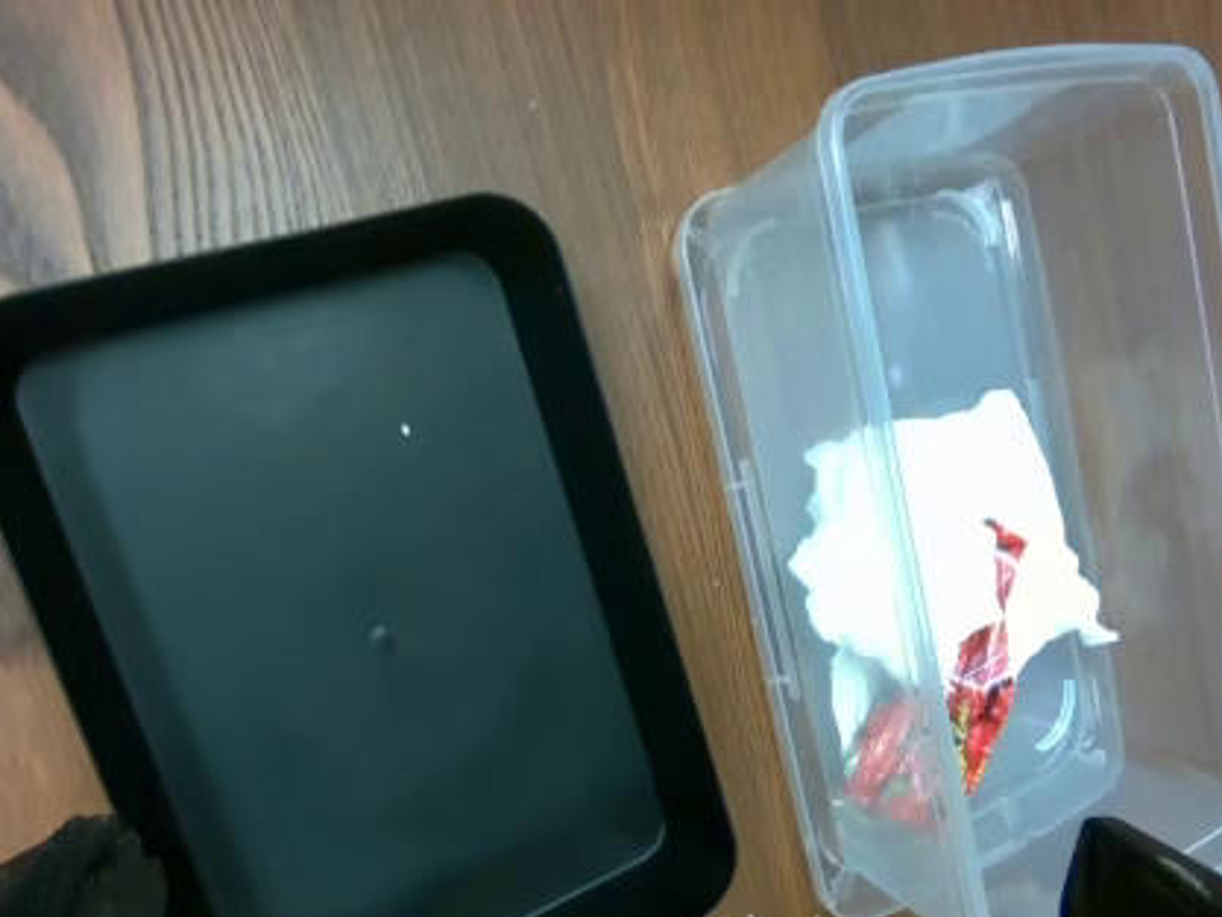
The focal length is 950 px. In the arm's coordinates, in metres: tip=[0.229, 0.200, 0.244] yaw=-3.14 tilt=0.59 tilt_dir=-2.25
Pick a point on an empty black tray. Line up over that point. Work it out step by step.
Empty black tray: at (350, 590)
Spot straight below the gripper: (319, 619)
Error right in the picture ~ 0.010 m
Error up in the picture ~ 0.010 m
Picture right, in the arm's axes = (cos(yaw), sin(yaw)) = (cos(-3.14), sin(-3.14)) = (-1.000, -0.002)
Picture up, in the arm's axes = (-sin(yaw), cos(yaw)) = (0.002, -1.000)
Move = error right * picture right + error up * picture up = 0.010 * (-1.000, -0.002) + 0.010 * (0.002, -1.000) = (-0.010, -0.010) m
Target = tip + move = (0.229, 0.200) + (-0.010, -0.010) = (0.219, 0.190) m
Distance to move = sqrt((-0.010)**2 + (-0.010)**2) = 0.014 m
Lined up before the move (within 0.02 m)? 0.014 < 0.02, so yes
